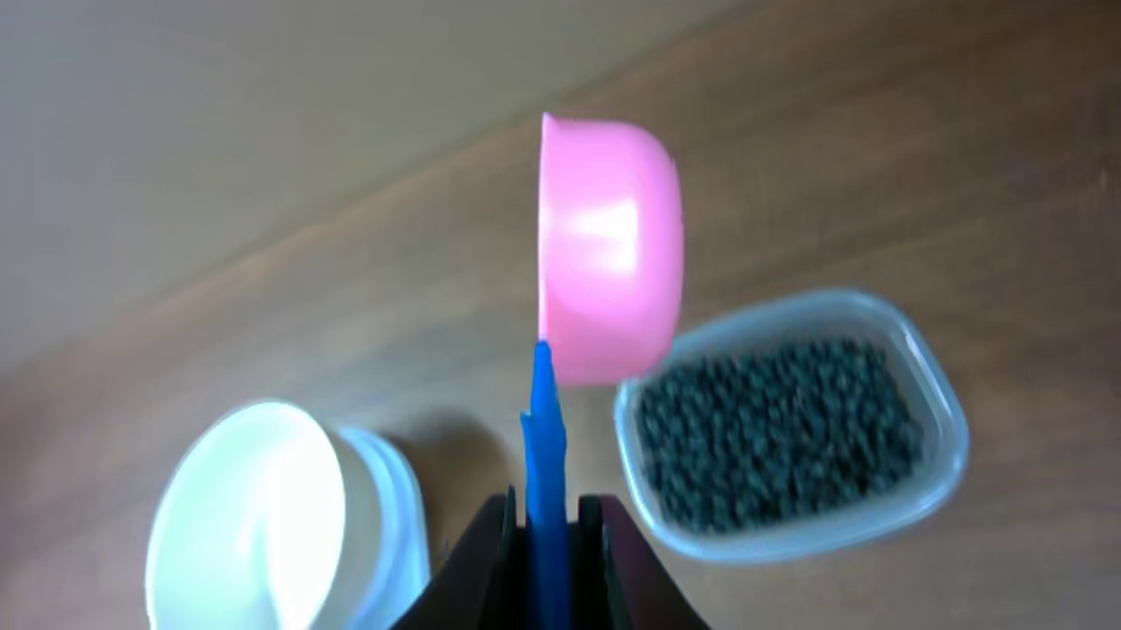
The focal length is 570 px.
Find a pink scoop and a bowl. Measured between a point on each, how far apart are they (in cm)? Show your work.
Pink scoop: pixel (608, 210), depth ≈ 14.0 cm
Bowl: pixel (827, 314), depth ≈ 30.3 cm
Offset in the image plane ≈ 13.5 cm
Depth offset = 30.3 − 14.0 = 16.3 cm
Distance = √(offset in the image plane² + depth offset²) = √(13.5² + 16.3²) = 21.2 cm
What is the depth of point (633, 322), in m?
0.143
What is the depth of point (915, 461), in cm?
28.4
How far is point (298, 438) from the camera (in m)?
0.411
